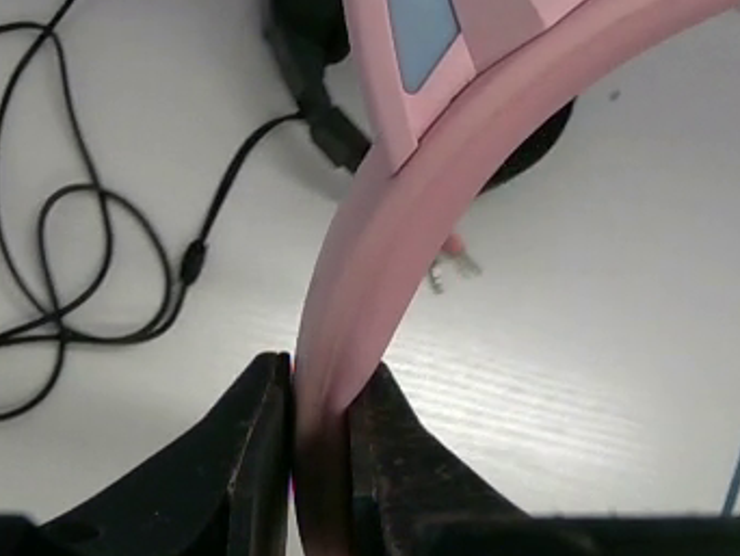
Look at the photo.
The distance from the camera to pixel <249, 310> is 40 cm.
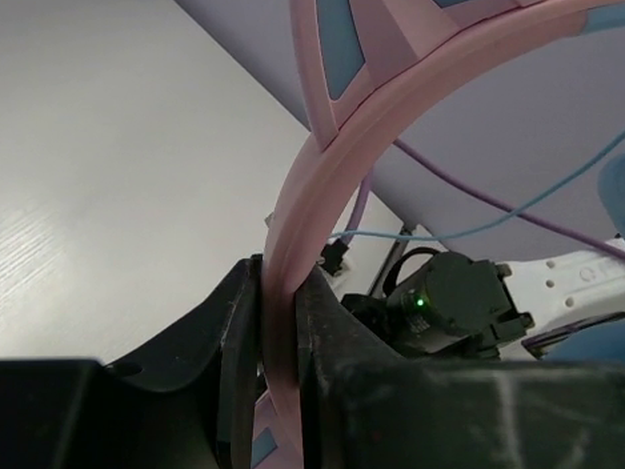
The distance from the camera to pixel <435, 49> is 10 cm.
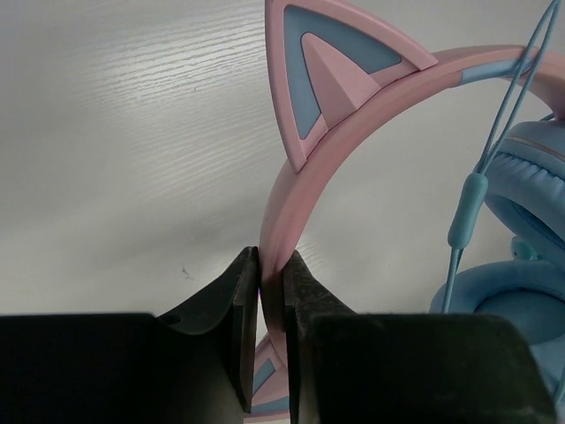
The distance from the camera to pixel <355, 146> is 11 cm.
